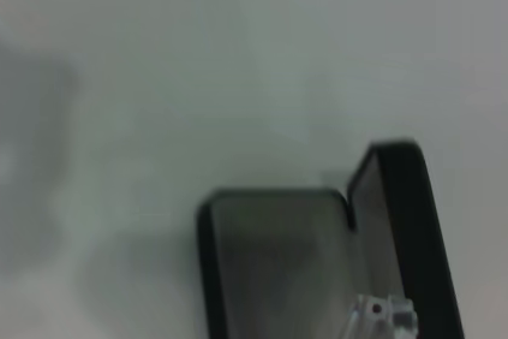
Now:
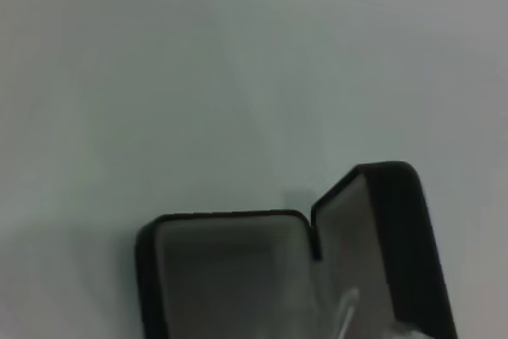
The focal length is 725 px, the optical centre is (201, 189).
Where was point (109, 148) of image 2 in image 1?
[167, 154]
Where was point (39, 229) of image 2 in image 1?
[116, 225]
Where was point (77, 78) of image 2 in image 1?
[136, 99]
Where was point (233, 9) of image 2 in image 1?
[265, 23]
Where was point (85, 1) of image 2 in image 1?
[138, 33]
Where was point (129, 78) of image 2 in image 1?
[179, 94]
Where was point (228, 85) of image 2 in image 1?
[265, 91]
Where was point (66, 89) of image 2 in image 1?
[128, 109]
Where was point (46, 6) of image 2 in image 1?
[106, 42]
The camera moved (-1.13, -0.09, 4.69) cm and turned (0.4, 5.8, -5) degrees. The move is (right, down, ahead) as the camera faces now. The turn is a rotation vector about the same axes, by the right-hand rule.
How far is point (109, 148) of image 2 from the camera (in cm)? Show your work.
Match in image 1: (167, 154)
Lens distortion: small
Without the rotation = (167, 154) rotated by (-0.4, -5.8, 5) degrees = (96, 153)
Disparity in x = 96 − 109 = -13 px
Pixels from centre = 96 − 201 = -105 px
Depth = (focal length × move right − pixels from centre × move ahead) / disparity = (725 × (-1.13) − (-105) × 4.69) / (-13) = (-819.25 − (-492.45)) / (-13) = -326.8 / (-13) = 25.1 cm
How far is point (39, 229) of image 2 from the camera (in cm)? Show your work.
Match in image 1: (116, 225)
Lens distortion: small
Without the rotation = (116, 225) rotated by (-0.4, -5.8, 5) degrees = (37, 220)
Disparity in y = 220 − 229 = -9 px, too small to triangulate
Depth by eye ≈ 23.1 cm
